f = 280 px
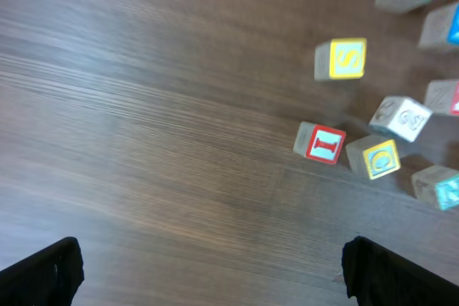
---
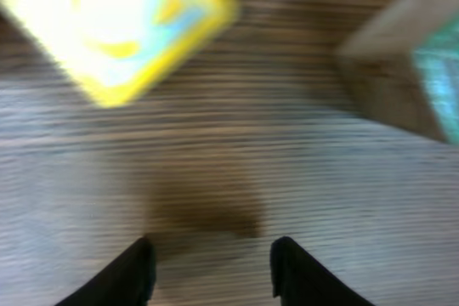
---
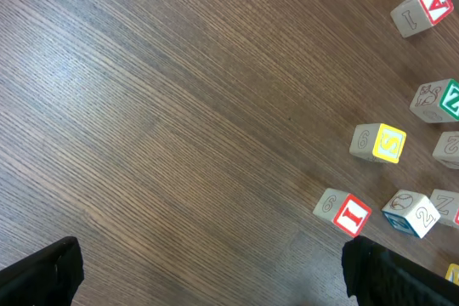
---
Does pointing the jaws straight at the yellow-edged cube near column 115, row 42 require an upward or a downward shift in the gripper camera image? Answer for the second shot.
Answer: Up
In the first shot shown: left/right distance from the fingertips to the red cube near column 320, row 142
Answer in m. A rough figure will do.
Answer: Right by 0.09 m
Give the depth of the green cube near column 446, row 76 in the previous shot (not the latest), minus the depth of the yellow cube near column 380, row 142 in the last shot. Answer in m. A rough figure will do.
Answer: -0.18 m
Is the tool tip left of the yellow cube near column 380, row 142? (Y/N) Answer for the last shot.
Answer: Y
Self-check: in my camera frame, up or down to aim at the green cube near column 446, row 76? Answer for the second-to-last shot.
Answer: Up
